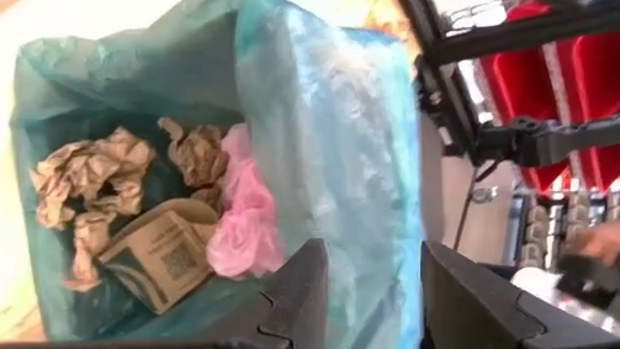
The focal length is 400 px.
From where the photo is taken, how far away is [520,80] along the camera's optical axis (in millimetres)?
2119

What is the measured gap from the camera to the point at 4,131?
250 millimetres

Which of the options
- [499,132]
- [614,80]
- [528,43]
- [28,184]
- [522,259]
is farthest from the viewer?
[522,259]

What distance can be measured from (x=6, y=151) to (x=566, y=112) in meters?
2.455

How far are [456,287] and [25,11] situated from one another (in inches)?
11.78

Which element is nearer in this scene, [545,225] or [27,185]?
[27,185]

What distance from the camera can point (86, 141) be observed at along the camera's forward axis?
0.258m

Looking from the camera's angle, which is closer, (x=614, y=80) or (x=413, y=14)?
(x=413, y=14)

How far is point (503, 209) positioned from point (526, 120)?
9.960 feet

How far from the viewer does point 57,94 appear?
0.247 m

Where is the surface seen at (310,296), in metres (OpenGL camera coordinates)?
(0.000, -0.022, -0.073)

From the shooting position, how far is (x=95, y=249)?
25.0 cm

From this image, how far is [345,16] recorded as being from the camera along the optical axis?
49.6 centimetres

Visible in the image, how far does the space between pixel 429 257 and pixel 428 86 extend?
2.113 feet

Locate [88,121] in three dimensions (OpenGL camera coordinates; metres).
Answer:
(-0.138, 0.033, -0.260)

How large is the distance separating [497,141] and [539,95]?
1.725m

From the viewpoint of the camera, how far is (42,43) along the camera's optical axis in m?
0.251

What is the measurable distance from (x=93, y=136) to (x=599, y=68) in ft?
7.526

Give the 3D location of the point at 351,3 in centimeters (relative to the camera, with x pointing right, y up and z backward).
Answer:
(5.4, 21.5, -50.6)

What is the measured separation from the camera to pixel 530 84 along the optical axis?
2.130 meters

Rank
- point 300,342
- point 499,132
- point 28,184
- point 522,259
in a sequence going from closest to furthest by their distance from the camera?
1. point 300,342
2. point 28,184
3. point 499,132
4. point 522,259

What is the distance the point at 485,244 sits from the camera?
10.122 ft

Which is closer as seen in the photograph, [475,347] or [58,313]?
[475,347]
